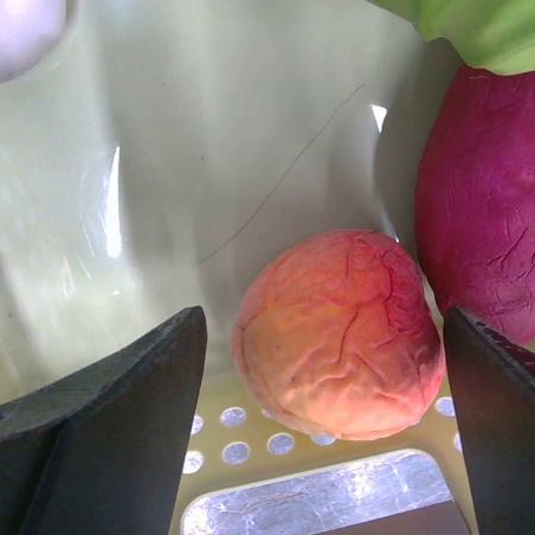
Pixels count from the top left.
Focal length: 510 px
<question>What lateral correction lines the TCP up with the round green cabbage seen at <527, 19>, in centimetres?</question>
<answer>3.2 to the right</answer>
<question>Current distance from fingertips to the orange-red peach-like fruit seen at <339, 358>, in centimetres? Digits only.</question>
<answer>2.0</answer>
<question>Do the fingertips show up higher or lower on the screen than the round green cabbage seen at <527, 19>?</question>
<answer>lower</answer>
